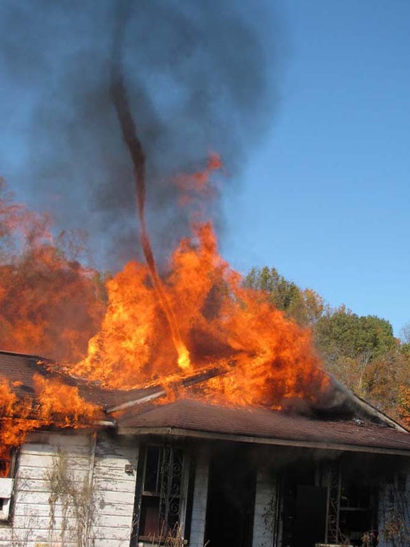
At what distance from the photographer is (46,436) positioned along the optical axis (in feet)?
36.5

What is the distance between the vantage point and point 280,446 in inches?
501

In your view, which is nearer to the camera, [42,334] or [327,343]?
[42,334]

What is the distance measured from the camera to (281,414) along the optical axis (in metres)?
12.9

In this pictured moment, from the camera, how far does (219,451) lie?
12.6 m

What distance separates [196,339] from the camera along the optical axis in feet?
47.8

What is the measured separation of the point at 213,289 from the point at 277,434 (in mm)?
8431

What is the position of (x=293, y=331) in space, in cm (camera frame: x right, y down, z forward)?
(202, 133, 1391)

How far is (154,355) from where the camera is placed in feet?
46.3

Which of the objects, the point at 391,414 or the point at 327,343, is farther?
the point at 327,343

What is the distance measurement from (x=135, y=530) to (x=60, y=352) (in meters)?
9.51

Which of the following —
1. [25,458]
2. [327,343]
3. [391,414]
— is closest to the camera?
[25,458]

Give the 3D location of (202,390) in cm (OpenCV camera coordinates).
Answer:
(-5, 246, 1284)

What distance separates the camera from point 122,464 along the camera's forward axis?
37.8ft

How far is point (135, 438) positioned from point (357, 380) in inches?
1155

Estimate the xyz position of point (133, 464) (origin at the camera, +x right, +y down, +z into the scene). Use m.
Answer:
(-1.37, 3.63, 11.58)

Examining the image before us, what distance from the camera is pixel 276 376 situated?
13266 mm

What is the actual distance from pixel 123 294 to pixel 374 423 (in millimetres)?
6858

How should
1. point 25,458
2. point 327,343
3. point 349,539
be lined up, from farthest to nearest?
1. point 327,343
2. point 349,539
3. point 25,458

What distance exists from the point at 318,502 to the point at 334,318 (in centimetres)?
3216

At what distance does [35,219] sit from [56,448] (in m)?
13.4

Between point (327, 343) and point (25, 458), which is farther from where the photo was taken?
point (327, 343)

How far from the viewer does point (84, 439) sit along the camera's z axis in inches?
448
